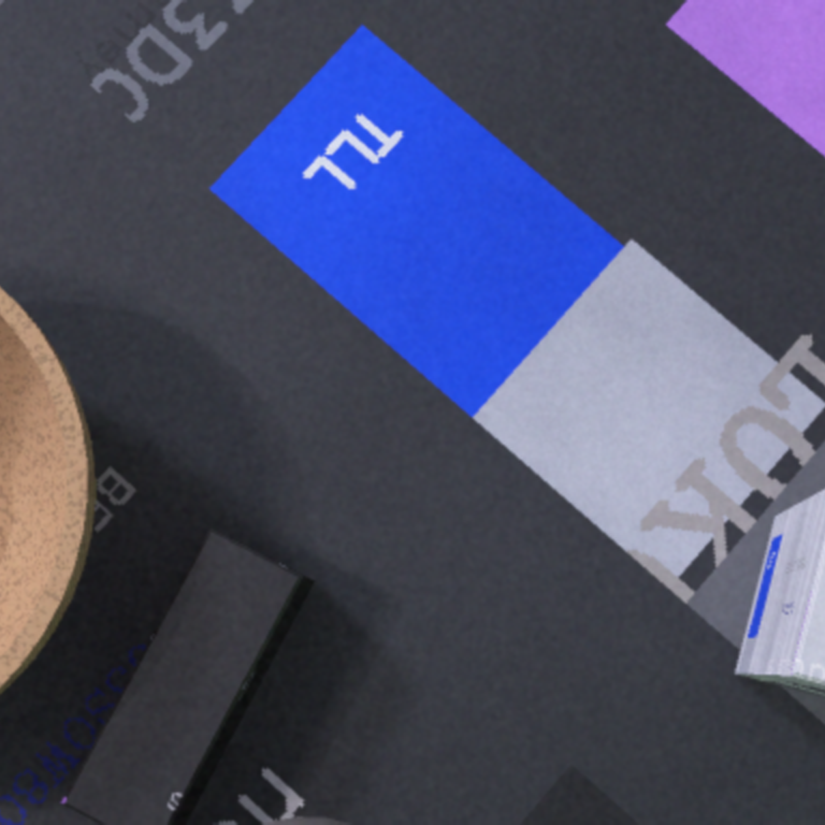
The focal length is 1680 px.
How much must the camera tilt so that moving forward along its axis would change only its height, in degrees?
9°
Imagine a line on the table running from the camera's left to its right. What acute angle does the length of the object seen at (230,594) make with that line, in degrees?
62°
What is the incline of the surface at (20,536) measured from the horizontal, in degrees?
39°
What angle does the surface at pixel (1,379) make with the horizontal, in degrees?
48°
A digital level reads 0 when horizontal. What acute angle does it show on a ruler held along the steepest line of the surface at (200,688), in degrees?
0°
